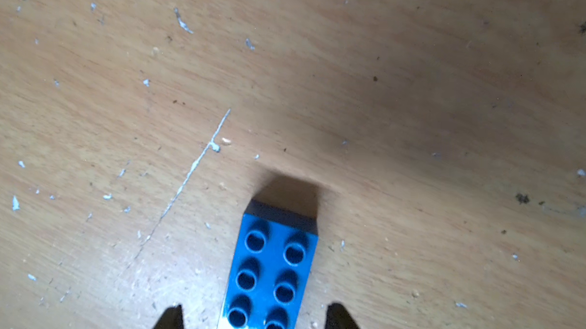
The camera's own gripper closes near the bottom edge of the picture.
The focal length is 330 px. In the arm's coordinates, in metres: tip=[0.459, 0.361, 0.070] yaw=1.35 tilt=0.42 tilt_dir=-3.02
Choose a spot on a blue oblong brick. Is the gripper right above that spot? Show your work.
Blue oblong brick: at (271, 252)
Going straight down, the gripper lands at: (261, 266)
Gap right in the image ≈ 0.004 m
Gap up in the image ≈ 0.005 m
Image right, in the arm's axes = (cos(yaw), sin(yaw)) = (cos(1.35), sin(1.35)) = (0.219, 0.976)
Image up, in the arm's axes = (-sin(yaw), cos(yaw)) = (-0.976, 0.219)
Move = gap right × image right + gap up × image up = 0.004 × (0.219, 0.976) + 0.005 × (-0.976, 0.219) = (-0.004, 0.005) m
New position = tip + move = (0.459, 0.361) + (-0.004, 0.005) = (0.455, 0.366) m
Distance to move = √((-0.004)² + 0.005²) = 0.006 m
Lined up (within 0.02 m)? 0.006 < 0.02, so yes
